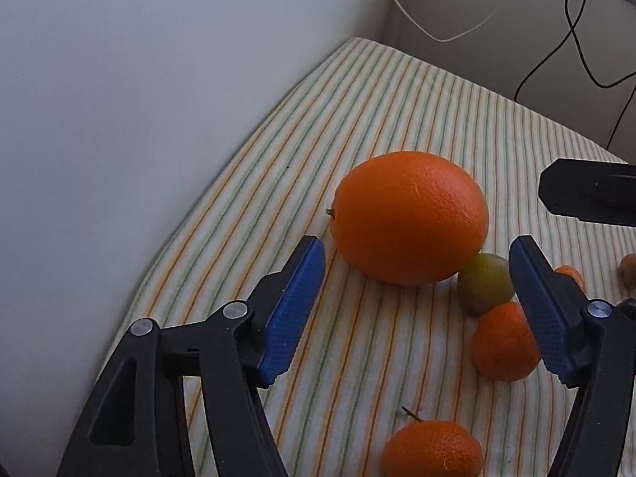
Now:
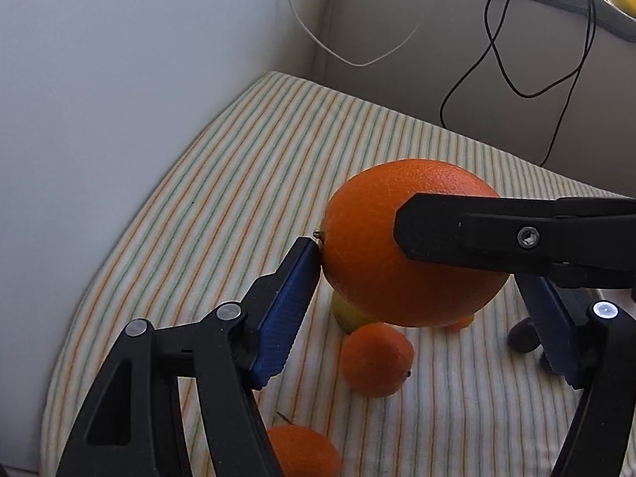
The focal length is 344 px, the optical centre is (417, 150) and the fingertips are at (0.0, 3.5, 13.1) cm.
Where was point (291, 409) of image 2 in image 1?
[417, 402]
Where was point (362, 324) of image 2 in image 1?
[496, 304]
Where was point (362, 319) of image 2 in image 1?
[497, 297]
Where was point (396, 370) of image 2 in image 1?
[528, 352]
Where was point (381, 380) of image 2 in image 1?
[517, 363]
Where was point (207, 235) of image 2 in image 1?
[310, 201]
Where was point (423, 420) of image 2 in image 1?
[543, 401]
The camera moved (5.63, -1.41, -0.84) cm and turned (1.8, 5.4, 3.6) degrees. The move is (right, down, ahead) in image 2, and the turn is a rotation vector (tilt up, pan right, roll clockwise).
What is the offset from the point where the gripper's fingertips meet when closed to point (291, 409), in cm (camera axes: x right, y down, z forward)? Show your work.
In image 1: (417, 402)
Lens distortion: too large to triangulate
Estimated depth ≈ 12.4 cm
Right of the camera ≈ -6.1 cm
Down from the camera ≈ 12.7 cm
Offset = (right, down, depth) - fingertips = (-6.1, 12.7, 12.4) - (0.0, 3.5, 13.1) = (-6.1, 9.2, -0.7) cm
Would the fingertips close on that exact spot? no
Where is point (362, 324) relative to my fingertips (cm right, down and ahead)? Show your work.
In image 1: (496, 304)
Lens distortion: too large to triangulate
Estimated depth ≈ 15.9 cm
Right of the camera ≈ -2.8 cm
Down from the camera ≈ 8.9 cm
Offset = (right, down, depth) - fingertips = (-2.8, 8.9, 15.9) - (0.0, 3.5, 13.1) = (-2.8, 5.4, 2.8) cm
Would the fingertips close on that exact spot? no
